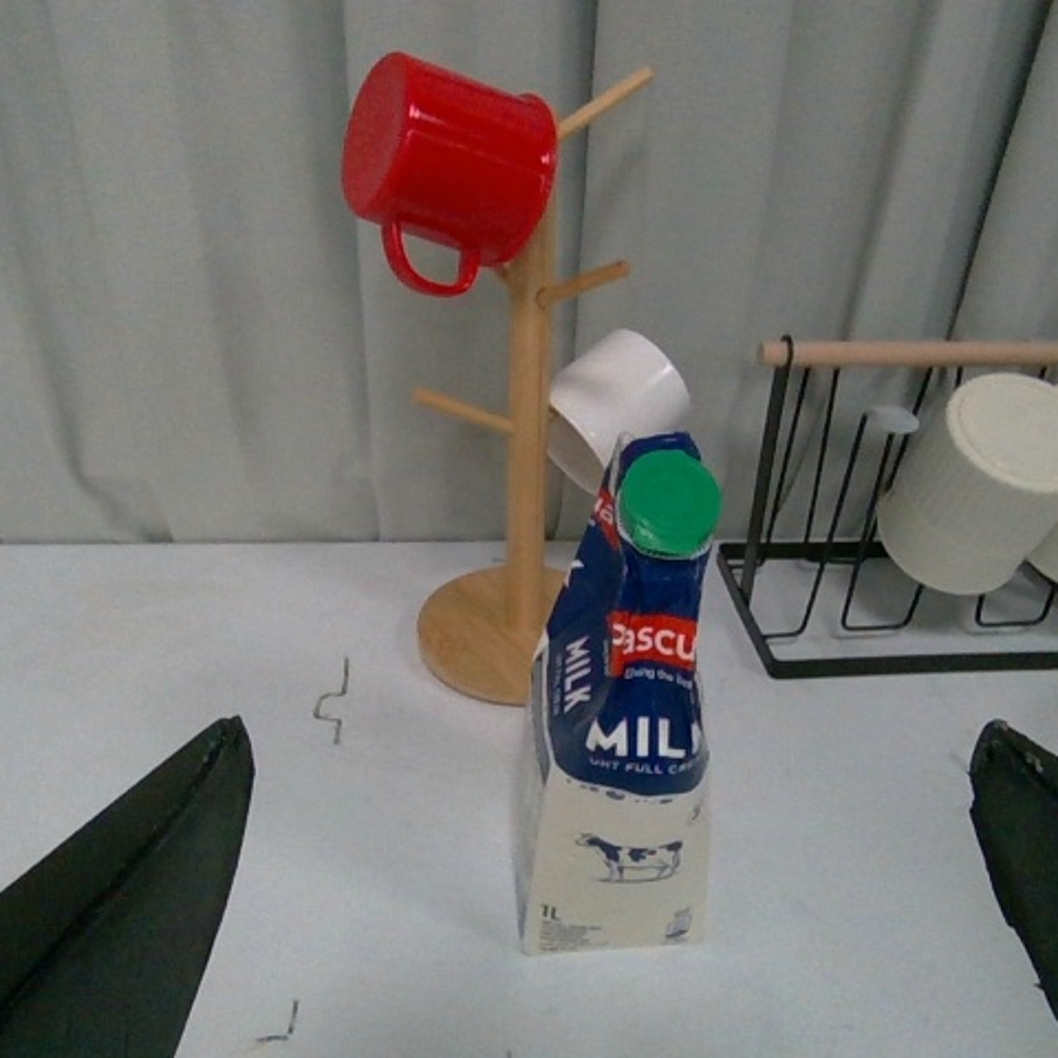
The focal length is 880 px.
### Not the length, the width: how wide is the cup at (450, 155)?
8.7 centimetres

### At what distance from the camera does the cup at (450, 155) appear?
34.7 centimetres

